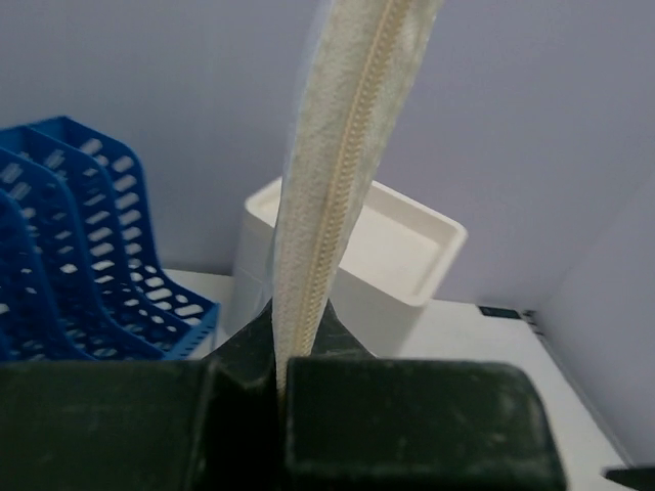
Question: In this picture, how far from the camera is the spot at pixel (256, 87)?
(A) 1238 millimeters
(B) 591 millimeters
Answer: B

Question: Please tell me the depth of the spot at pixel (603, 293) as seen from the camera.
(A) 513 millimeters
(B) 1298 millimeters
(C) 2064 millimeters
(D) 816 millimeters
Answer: D

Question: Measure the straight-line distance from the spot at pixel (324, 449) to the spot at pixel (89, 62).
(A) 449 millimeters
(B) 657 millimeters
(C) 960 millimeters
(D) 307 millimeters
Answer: B

